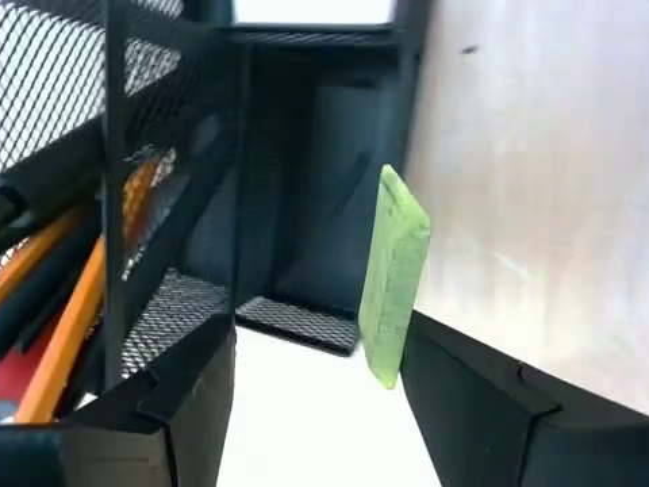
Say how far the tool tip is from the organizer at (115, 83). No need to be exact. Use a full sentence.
The separation between the fingertips and the organizer at (115, 83) measures 73 mm.
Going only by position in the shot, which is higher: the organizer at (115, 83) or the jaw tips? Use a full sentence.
The organizer at (115, 83) is higher in the shot.
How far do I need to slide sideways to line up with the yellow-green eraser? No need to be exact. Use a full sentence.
Seen from the wrist camera, the yellow-green eraser is offset from the fingertips by 16 mm to the right.
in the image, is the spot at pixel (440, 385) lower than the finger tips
Yes.
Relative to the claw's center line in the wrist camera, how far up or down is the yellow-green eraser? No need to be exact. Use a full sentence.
In the gripper's frame, the yellow-green eraser sits relative to its pointing line, up or down, at 30 mm up.
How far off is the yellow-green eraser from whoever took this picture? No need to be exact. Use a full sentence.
The yellow-green eraser has a depth from the camera of 87 mm.
